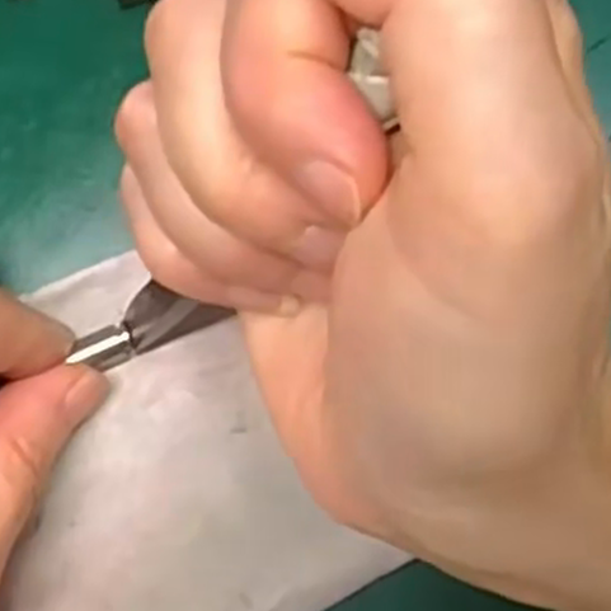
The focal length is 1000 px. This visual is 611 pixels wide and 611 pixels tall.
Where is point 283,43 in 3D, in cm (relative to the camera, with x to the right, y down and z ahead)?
(-0.3, -3.2, 11.9)

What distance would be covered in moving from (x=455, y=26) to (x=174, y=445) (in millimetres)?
127

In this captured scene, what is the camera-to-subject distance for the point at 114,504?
20.8cm

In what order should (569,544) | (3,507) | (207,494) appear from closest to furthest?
(569,544)
(3,507)
(207,494)

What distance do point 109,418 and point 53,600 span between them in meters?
0.04

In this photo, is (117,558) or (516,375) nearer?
(516,375)

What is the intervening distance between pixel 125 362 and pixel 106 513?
0.101ft

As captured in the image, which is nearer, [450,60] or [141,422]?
[450,60]

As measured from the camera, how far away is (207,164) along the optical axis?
135 millimetres

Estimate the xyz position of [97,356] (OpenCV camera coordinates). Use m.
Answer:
(-0.043, 0.010, 0.208)

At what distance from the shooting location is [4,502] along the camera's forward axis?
0.19 m

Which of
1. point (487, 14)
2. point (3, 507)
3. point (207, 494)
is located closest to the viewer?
point (487, 14)

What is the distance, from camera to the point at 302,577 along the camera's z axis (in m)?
0.20

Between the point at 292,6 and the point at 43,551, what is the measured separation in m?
0.13

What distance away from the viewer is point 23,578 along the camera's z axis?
0.668ft

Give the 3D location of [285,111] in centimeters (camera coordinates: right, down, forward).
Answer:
(-0.2, -2.4, 12.1)

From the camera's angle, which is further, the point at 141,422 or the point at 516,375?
the point at 141,422

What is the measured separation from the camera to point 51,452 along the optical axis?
0.644ft

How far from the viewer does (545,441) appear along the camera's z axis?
12.5cm

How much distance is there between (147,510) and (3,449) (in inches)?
1.35

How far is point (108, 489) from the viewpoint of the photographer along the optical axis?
20.8 cm

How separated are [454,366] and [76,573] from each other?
0.12m

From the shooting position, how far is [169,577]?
0.672 ft
